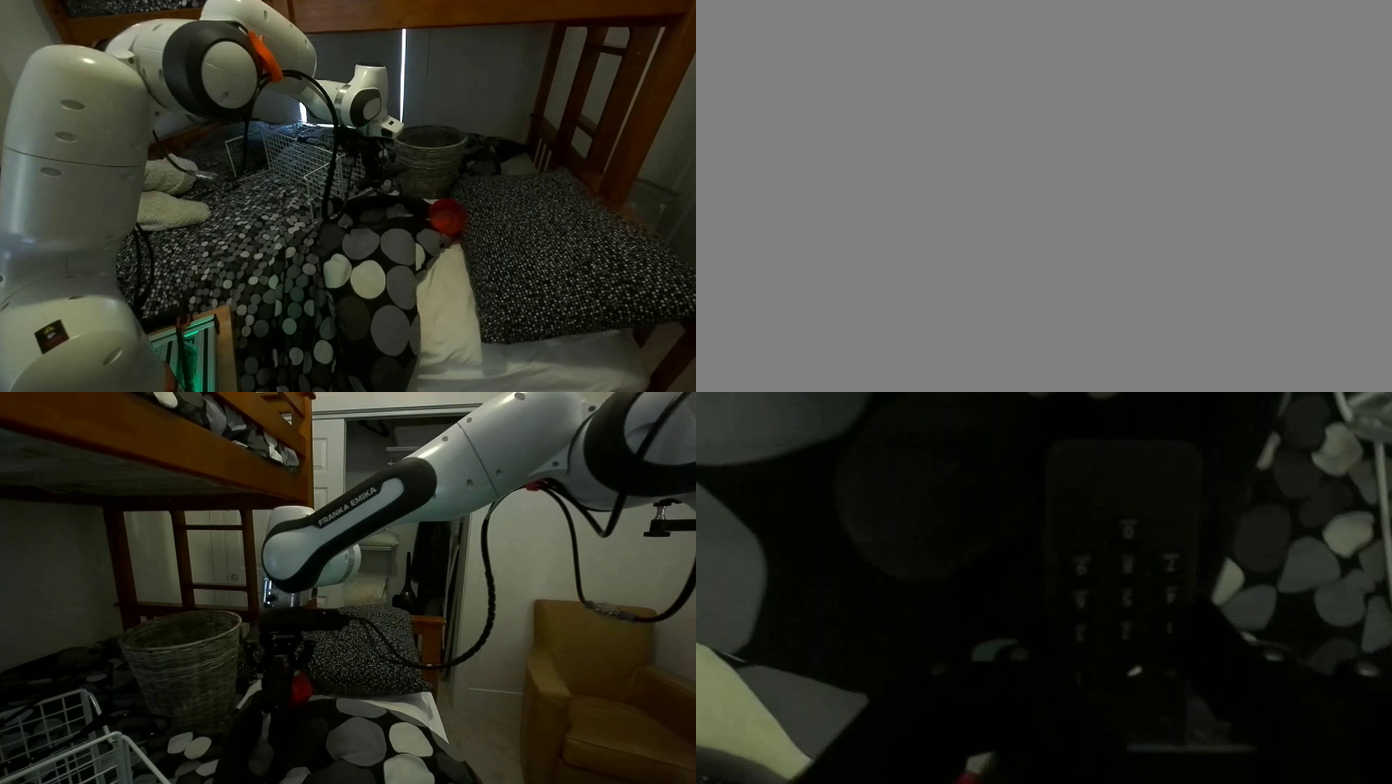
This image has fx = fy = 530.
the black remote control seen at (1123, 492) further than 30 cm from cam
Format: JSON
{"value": false}

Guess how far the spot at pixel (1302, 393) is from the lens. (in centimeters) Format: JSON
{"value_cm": 38.4}

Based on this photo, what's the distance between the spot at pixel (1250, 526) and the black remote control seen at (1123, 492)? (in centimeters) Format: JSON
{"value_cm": 30.0}

